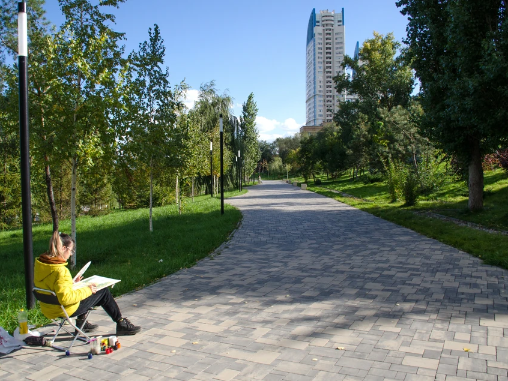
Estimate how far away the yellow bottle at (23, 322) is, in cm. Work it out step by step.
Opposite edges: (22, 308), (23, 334)
True span ≈ 25.7 cm
Span in pixels = √((23 − 22)² + (334 − 308)²) = 26 px
Focal length ≈ 400 px
Depth = focal length × true span / span in pixels = 400 × 25.7 / 26 = 395.4 cm
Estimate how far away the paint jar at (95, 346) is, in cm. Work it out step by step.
Opposite edges: (96, 336), (95, 354)
True span ≈ 16.7 cm
Span in pixels = √((96 − 95)² + (354 − 336)²) = 18 px
Depth = focal length × true span / span in pixels = 400 × 16.7 / 18 = 371.1 cm
